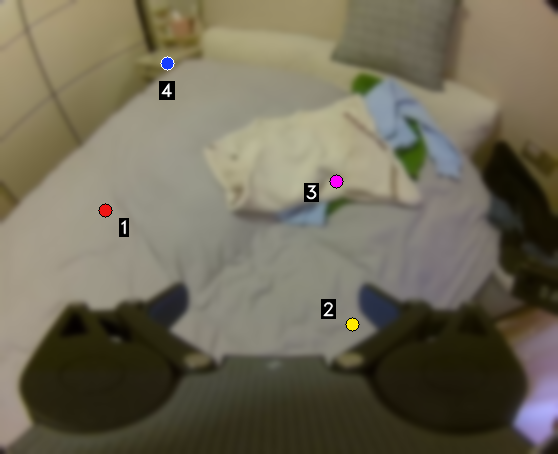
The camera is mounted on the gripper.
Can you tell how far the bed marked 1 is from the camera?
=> 0.666m
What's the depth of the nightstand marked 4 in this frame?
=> 1.370m
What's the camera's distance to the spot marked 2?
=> 0.449m
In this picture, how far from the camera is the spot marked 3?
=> 0.572m
